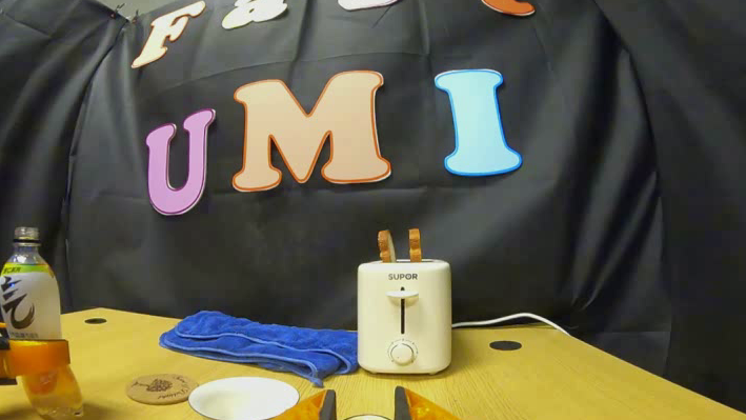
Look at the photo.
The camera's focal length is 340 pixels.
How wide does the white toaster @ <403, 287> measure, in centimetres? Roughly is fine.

13 centimetres

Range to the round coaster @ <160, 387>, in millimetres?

336 millimetres

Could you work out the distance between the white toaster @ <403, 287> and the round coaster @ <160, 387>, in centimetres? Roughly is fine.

36 centimetres

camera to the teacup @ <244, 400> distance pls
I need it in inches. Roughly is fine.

10 inches

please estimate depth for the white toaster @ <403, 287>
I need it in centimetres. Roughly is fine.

44 centimetres

